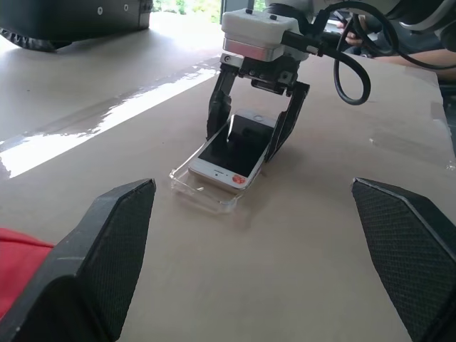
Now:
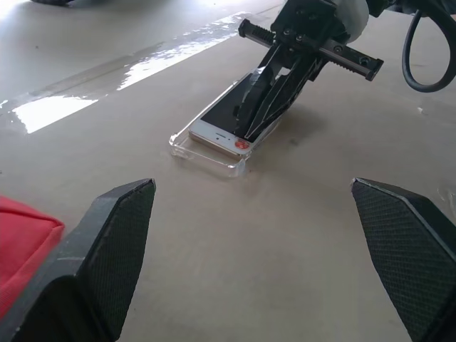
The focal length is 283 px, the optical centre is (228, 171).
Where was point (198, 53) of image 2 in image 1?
[178, 94]
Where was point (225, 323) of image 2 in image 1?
[212, 328]
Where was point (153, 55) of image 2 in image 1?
[137, 96]
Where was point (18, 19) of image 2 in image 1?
[9, 65]
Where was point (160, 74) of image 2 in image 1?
[145, 114]
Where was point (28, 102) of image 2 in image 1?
[22, 142]
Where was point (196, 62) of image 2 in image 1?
[177, 102]
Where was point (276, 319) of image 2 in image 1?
[255, 322]
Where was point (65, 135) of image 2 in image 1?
[60, 171]
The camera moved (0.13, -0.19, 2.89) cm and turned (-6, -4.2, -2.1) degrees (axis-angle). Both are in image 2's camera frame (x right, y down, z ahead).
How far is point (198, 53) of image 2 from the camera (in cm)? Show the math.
Match in image 1: (178, 94)
Lens distortion: small
Corrected for the turn = (178, 94) rotated by (6, 4.2, 2.1) degrees = (201, 61)
Disparity in y = 61 − 53 = 8 px, too small to triangulate
Depth ≈ 32.9 cm
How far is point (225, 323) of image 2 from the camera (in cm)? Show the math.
Match in image 1: (212, 328)
Lens distortion: small
Corrected for the turn = (212, 328) rotated by (6, 4.2, 2.1) degrees = (228, 291)
Disparity in y = 291 − 323 = -32 px
Pixels from centre = 291 − 171 = 120 px
Depth = (focal length × move down − pixels from centre × move ahead) ÷ disparity = (283 × (-0.19) − 120 × 2.89) ÷ (-32) = (-53.77 − 346.8) ÷ (-32) = -400.57 ÷ (-32) = 12.5 cm
